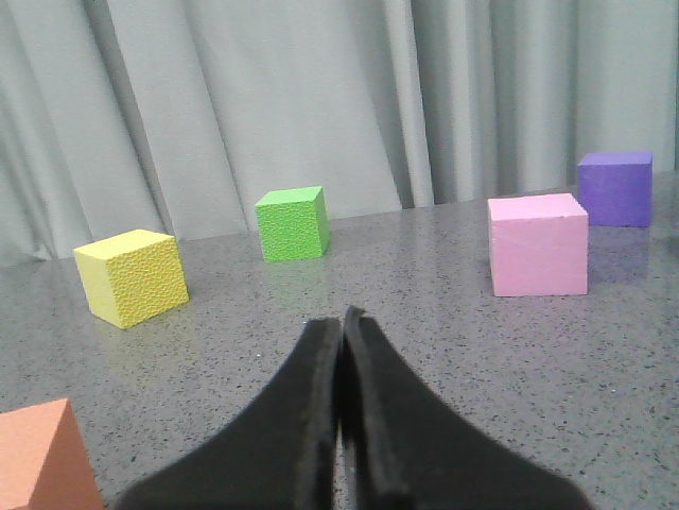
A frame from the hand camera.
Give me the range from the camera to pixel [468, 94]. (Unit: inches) About 24.6 in from the camera.
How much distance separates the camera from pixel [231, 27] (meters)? Roughly 0.603 m.
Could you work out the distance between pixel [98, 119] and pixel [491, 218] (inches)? The distance is about 18.0 in.
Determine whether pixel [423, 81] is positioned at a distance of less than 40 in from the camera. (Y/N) Y
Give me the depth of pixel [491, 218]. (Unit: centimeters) I'd estimate 37.1 cm.
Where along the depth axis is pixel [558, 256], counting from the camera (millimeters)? Approximately 364 mm.
